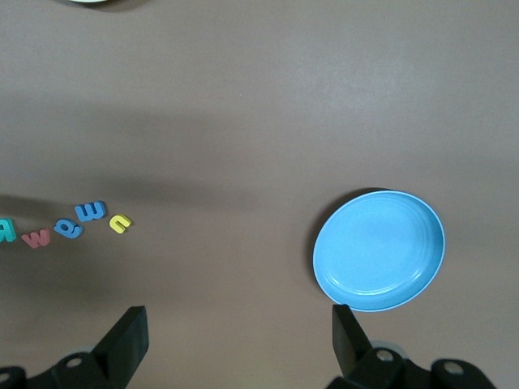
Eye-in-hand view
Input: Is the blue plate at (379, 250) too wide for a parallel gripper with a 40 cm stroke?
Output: No
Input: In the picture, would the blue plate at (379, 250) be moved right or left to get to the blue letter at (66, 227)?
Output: left
